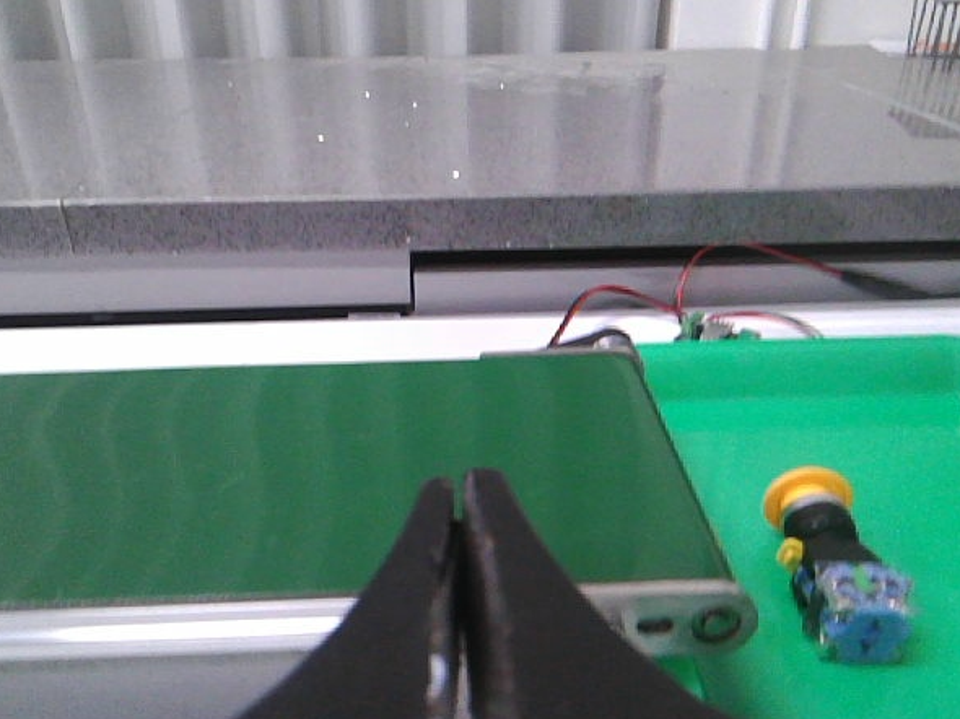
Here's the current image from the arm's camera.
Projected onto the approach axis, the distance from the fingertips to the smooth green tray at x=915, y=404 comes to 323 millimetres.
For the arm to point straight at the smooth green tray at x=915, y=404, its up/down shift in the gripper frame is 139 millimetres down.
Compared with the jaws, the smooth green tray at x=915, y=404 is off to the right.
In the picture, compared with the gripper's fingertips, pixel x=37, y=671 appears lower.
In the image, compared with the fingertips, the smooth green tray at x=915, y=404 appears higher.
